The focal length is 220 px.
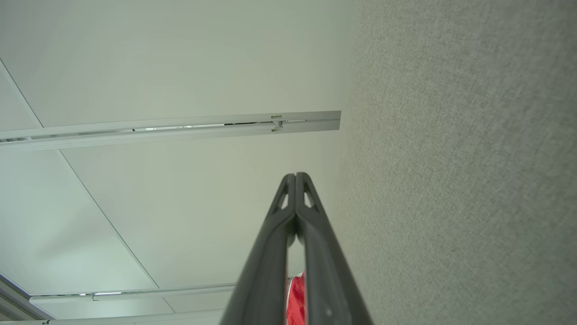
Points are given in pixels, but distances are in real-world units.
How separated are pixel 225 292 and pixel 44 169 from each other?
0.993 metres

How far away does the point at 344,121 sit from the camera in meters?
0.398

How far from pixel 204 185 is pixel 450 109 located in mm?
844

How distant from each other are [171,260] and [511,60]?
4.300 ft

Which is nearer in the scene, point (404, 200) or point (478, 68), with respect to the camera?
point (478, 68)

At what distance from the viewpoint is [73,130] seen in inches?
26.36

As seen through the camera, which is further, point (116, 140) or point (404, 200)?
point (116, 140)

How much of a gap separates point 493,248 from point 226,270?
4.157ft

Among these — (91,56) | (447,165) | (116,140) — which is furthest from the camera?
(116,140)

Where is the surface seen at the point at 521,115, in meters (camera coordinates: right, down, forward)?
(0.119, -0.024, 0.108)

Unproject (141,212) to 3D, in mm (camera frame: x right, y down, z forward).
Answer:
(-598, 206, 896)

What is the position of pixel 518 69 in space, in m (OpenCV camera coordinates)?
(0.117, -0.047, 0.108)

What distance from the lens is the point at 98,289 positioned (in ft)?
3.799

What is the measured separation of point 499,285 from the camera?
12.6 centimetres

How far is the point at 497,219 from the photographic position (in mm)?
125

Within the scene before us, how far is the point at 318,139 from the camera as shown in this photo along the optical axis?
2.631ft

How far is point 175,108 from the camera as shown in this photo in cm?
70.8

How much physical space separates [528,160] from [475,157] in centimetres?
2.9

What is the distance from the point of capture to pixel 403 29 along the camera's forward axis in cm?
19.8

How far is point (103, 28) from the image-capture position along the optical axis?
0.571m

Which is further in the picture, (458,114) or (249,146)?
(249,146)

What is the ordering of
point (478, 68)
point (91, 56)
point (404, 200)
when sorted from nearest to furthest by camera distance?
point (478, 68), point (404, 200), point (91, 56)

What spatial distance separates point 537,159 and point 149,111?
84.4 cm
